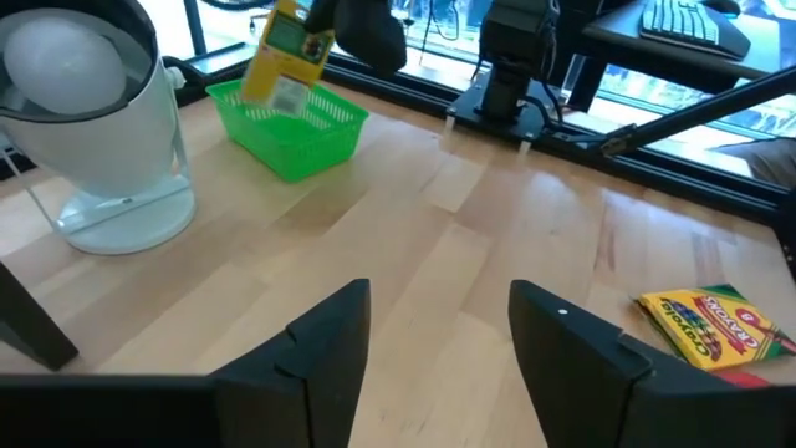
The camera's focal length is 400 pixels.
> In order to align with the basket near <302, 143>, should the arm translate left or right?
Left
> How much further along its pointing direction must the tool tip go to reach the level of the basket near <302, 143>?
Approx. 30.0 centimetres
